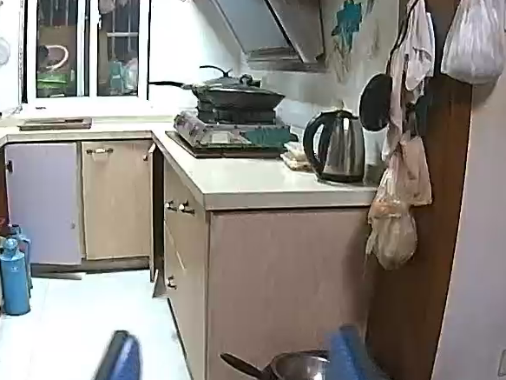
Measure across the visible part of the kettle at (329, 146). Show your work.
Real span ~ 18.8 cm
Edge pixels: (303, 146), (364, 146)
Apparent span = 364 - 303 = 61 px
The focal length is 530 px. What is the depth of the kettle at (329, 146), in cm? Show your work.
Distance from the camera = focal length * real span / apparent span = 530 * 18.8 / 61 = 163.3 cm
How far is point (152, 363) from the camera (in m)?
2.03
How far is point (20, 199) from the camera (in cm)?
265.3
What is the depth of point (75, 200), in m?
2.73
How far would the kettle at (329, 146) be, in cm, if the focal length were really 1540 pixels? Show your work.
Distance from the camera = focal length * real span / apparent span = 1540 * 18.8 / 61 = 474.6 cm
